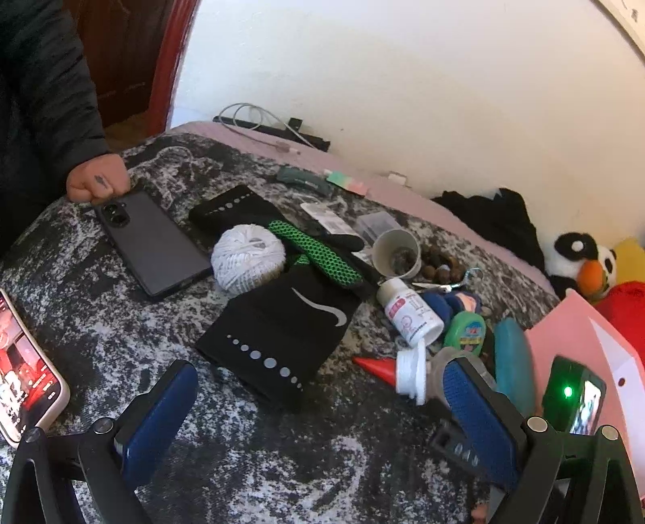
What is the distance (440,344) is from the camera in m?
0.277

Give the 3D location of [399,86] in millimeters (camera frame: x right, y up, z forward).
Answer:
(173, 414, 492)

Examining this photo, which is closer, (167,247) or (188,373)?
(188,373)

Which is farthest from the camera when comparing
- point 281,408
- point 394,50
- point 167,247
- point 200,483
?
point 394,50

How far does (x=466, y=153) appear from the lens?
0.571 m

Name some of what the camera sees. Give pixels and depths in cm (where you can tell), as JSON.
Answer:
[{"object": "dark phone", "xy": [152, 242], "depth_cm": 23.8}, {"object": "white string ball", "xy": [248, 259]}, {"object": "white pill bottle", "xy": [409, 312], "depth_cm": 26.0}, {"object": "black Nike cloth", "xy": [281, 326], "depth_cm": 20.4}, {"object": "green tape measure", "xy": [465, 332], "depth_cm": 26.9}, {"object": "lit phone", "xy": [23, 366]}]

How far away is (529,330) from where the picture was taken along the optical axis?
31.2 centimetres

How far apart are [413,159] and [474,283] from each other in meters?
0.360

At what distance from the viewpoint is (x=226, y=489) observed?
0.126m

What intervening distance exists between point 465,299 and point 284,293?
0.719 ft

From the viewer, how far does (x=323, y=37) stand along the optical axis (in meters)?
0.433

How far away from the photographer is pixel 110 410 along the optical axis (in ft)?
0.420

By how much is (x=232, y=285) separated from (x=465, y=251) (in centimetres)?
41.2

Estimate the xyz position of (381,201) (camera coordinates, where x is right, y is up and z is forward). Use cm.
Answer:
(10.6, 12.5, 46.7)

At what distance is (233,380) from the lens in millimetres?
185

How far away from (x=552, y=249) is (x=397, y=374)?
2.443 feet

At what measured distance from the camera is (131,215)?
24.9 centimetres

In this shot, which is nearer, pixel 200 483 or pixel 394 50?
pixel 200 483
